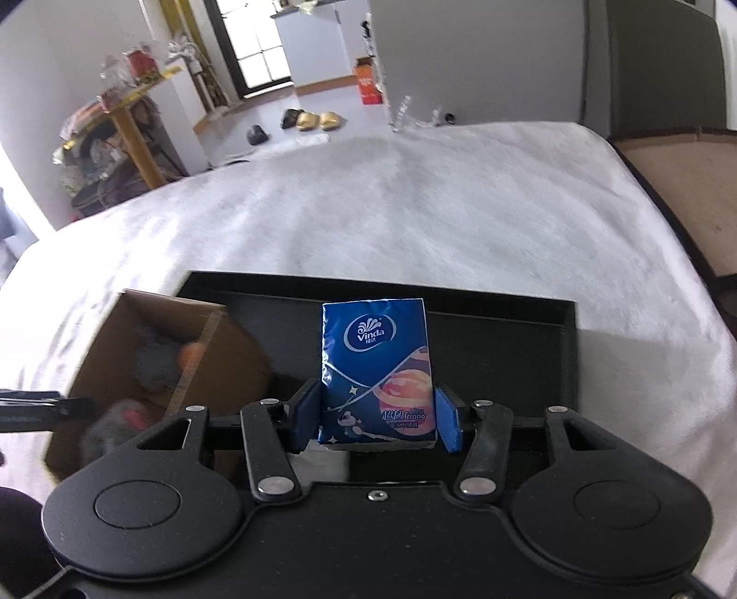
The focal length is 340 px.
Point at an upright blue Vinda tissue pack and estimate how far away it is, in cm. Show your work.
Position in the image: (375, 368)
Edges: (320, 374), (430, 369)
Size in pixels = √((430 - 320)² + (374 - 369)²) = 110 px
Physical size ≈ 4.5 cm
Distance from the camera = focal length · physical size / size in pixels = 340 · 4.5 / 110 = 13.9 cm
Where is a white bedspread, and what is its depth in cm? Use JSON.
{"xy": [414, 207], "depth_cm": 39.9}
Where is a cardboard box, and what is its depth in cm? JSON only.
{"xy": [230, 364], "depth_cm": 21.6}
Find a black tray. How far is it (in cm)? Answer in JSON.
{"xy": [569, 350], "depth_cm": 22.1}
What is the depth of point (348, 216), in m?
0.415
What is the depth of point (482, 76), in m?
1.094
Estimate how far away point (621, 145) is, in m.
0.408
